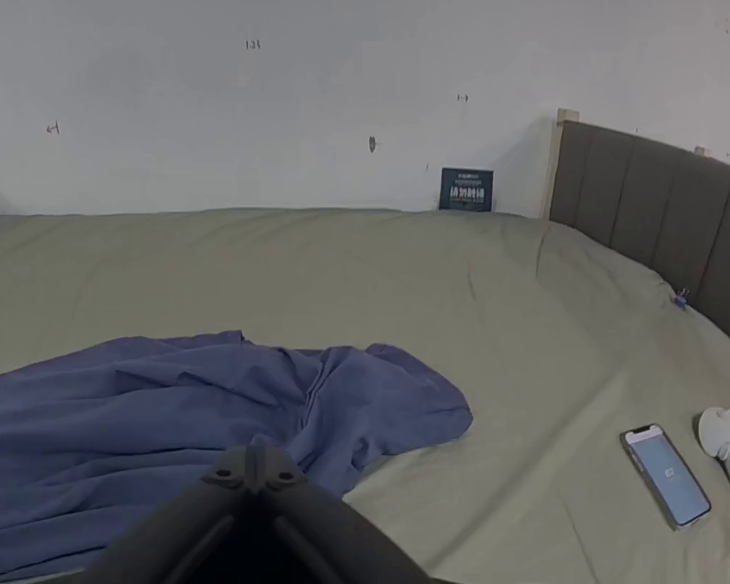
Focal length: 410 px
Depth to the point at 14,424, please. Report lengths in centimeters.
30.2cm.
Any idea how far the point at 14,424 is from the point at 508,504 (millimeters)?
I'd say 499mm.
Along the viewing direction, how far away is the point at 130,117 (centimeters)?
95.8cm, roughly.
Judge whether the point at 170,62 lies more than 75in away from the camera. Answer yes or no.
no
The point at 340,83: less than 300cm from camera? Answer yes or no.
yes
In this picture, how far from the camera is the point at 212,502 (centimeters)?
The camera is 7.6cm from the point at 212,502.
